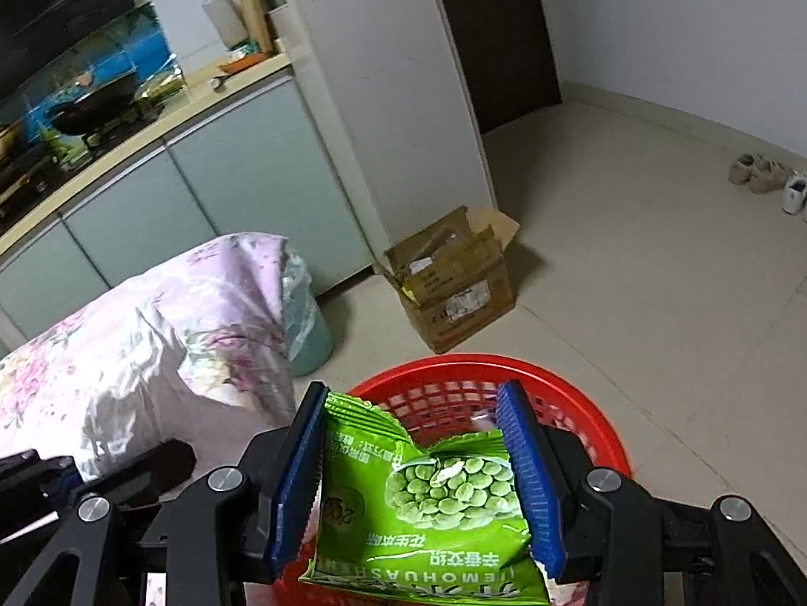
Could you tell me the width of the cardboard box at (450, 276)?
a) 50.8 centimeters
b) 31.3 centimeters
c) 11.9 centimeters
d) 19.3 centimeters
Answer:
b
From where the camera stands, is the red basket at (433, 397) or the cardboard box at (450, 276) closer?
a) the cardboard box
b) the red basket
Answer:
b
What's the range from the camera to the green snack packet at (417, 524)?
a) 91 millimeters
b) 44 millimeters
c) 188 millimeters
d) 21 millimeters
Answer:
a
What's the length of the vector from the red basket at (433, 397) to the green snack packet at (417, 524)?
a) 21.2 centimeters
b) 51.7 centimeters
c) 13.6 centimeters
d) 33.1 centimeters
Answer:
a
